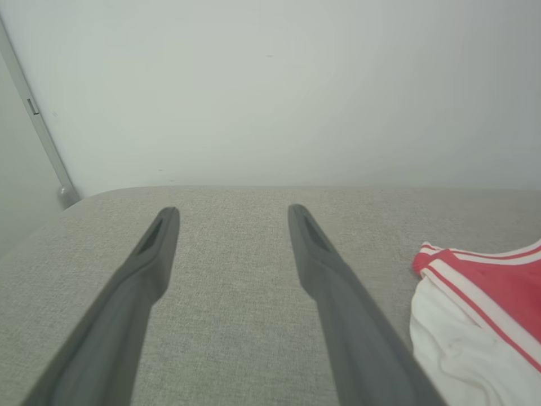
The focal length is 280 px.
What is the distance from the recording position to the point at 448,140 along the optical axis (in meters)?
0.526

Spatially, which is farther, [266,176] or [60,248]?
[266,176]

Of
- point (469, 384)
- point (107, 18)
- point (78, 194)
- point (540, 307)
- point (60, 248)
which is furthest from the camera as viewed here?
point (78, 194)

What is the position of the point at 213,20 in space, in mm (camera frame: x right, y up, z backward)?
(-97, 316, -454)

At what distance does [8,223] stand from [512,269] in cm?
79.9

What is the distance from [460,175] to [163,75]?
2.009 feet

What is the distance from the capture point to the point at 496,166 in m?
0.542

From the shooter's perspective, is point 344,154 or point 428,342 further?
point 344,154

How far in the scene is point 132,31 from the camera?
0.472 m

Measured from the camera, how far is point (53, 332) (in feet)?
0.663

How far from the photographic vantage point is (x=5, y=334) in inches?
7.88

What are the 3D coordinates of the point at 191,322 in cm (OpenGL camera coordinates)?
(-6.0, -9.0, -20.5)

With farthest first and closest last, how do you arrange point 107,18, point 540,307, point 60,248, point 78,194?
point 78,194, point 107,18, point 60,248, point 540,307

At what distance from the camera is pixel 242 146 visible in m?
0.572

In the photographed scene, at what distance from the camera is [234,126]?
1.805ft

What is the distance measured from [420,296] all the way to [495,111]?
45.9 cm

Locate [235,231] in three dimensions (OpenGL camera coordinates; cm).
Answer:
(-3.8, -3.0, -29.8)

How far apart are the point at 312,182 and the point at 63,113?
1.910ft

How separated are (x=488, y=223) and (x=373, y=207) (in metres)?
0.105

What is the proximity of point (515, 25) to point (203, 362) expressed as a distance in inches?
24.35

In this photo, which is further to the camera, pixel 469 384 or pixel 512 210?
pixel 512 210

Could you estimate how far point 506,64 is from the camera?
1.482 ft

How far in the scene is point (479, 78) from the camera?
0.467 metres
